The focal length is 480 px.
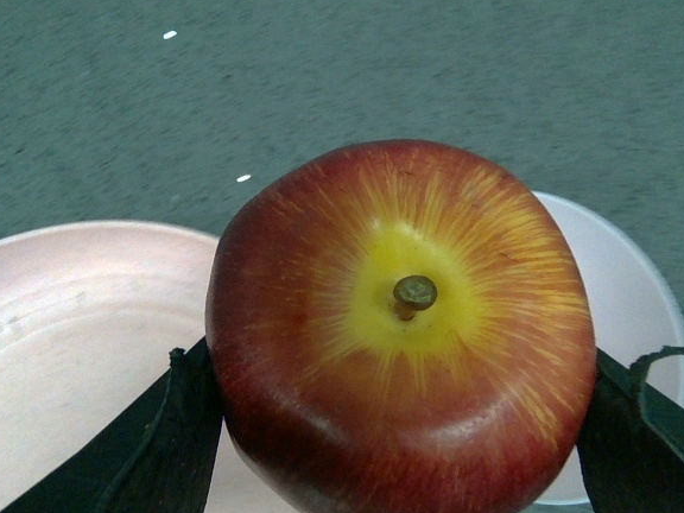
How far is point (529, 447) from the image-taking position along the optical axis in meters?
0.070

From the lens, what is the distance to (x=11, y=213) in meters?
0.219

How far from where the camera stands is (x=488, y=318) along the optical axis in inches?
2.96

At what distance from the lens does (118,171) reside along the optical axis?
23.2 cm

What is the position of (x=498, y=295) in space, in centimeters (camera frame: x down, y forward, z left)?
(0.6, 7.7, -2.5)

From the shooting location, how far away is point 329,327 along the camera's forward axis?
0.250 feet

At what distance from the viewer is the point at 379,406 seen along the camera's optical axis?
7.1 centimetres

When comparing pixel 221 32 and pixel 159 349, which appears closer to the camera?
pixel 159 349

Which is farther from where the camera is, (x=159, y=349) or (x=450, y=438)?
(x=159, y=349)

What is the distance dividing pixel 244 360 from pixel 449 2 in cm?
30.1

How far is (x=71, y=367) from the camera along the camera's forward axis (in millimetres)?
189

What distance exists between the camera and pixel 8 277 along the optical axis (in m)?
0.188

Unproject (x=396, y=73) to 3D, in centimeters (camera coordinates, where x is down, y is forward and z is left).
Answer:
(-10.6, 27.5, -3.1)

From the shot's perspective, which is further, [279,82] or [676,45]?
[676,45]

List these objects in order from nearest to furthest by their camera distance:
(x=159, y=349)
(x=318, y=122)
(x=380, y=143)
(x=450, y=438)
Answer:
1. (x=450, y=438)
2. (x=380, y=143)
3. (x=159, y=349)
4. (x=318, y=122)

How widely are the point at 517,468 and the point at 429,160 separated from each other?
0.053 meters

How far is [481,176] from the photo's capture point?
85mm

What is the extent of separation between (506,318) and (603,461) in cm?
3.5

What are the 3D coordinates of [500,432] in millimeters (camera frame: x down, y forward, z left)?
(26, 70, -24)

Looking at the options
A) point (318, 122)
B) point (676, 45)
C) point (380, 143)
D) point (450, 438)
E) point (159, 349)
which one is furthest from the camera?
point (676, 45)

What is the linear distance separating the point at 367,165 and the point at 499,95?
0.731 ft

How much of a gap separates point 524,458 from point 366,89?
23.4 cm

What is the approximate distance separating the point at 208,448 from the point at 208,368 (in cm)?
1.4
